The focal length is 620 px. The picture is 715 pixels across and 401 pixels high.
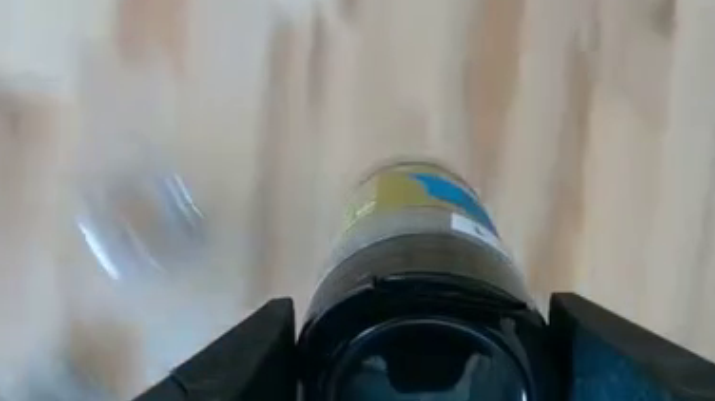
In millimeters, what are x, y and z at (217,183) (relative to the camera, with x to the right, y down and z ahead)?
(-70, -8, 311)

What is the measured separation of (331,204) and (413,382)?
9.17 inches

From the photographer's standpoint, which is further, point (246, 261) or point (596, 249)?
point (596, 249)

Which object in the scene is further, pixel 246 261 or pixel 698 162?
pixel 698 162

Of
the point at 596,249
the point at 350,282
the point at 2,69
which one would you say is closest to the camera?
the point at 350,282

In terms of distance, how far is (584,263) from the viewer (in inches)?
13.09

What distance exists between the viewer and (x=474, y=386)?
0.284 feet

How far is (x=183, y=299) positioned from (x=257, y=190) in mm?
66

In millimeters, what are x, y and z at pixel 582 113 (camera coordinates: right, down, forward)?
(122, -47, 334)

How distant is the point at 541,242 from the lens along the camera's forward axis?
12.99 inches

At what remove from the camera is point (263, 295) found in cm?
31.3

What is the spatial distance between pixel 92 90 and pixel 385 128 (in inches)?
5.78

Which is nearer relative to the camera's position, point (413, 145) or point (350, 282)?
point (350, 282)

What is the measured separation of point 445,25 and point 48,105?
0.204 metres

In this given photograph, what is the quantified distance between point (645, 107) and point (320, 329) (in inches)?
12.08

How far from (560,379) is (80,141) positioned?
0.907ft

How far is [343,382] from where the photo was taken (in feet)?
0.287

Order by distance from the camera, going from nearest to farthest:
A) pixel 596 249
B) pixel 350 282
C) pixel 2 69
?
pixel 350 282 → pixel 2 69 → pixel 596 249

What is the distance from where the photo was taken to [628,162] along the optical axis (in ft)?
1.104

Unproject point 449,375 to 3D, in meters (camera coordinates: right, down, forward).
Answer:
(0.013, 0.025, 0.086)

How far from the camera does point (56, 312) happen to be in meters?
0.301

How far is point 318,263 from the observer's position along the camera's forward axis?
1.037ft

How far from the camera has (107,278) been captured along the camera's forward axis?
304 millimetres
